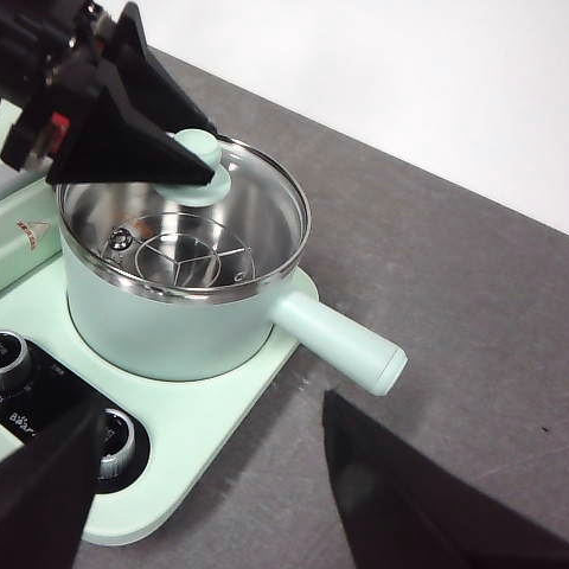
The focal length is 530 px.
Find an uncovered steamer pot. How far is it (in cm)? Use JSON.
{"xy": [181, 289], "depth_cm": 28.5}
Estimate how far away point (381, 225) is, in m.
0.586
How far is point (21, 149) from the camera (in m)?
0.260
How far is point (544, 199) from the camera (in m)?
0.617
